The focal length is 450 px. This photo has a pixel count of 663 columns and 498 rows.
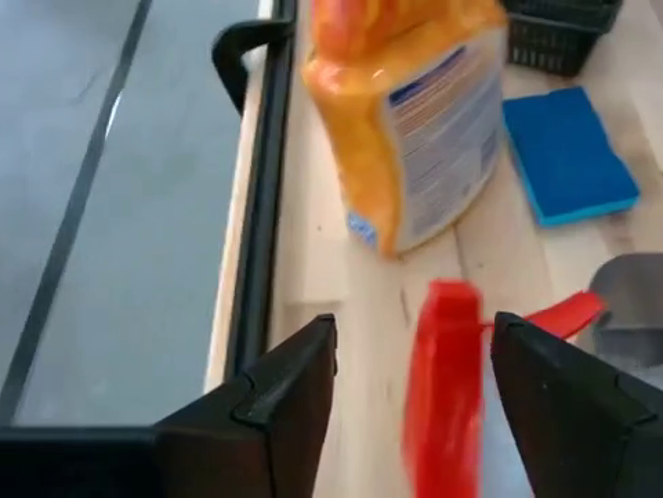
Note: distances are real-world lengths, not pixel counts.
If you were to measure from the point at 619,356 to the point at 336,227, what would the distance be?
198 mm

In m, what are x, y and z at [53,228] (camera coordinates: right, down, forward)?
(-0.994, -0.071, 1.709)

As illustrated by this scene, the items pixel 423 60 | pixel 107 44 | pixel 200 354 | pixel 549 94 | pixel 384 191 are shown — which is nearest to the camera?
pixel 423 60

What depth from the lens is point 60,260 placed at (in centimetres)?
162.8

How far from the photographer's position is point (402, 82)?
18.8 centimetres

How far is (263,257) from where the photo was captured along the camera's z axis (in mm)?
316

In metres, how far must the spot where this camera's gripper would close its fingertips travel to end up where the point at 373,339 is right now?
0.178

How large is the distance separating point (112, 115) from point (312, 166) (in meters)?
1.860

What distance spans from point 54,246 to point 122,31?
1.140 metres

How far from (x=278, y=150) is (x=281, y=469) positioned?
32.4cm

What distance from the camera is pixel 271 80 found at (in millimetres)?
402

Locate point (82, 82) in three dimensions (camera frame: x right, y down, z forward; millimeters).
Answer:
(-1092, -734, 2087)

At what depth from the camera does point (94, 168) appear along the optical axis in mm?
1806

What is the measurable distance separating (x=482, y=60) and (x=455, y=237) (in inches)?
4.73

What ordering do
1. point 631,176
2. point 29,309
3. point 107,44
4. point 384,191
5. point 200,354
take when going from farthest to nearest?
1. point 107,44
2. point 29,309
3. point 200,354
4. point 631,176
5. point 384,191

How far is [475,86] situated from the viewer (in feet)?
0.732

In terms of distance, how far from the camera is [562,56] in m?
0.321

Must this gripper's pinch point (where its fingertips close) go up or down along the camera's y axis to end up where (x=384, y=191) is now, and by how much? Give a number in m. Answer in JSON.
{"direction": "up", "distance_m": 0.052}

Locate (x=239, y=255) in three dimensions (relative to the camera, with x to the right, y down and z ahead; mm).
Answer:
(-63, 4, 319)

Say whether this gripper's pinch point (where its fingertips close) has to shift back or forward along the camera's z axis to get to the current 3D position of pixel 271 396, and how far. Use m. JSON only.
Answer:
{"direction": "back", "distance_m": 0.041}

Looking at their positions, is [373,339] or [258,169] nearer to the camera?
[373,339]

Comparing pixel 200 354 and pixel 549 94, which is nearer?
pixel 549 94

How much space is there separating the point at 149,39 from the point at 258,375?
2393 millimetres

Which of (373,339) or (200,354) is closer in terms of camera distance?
(373,339)

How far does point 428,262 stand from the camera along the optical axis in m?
0.295

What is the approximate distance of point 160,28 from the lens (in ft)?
6.987

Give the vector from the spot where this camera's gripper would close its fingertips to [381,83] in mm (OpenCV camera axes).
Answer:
(0, -89, 79)
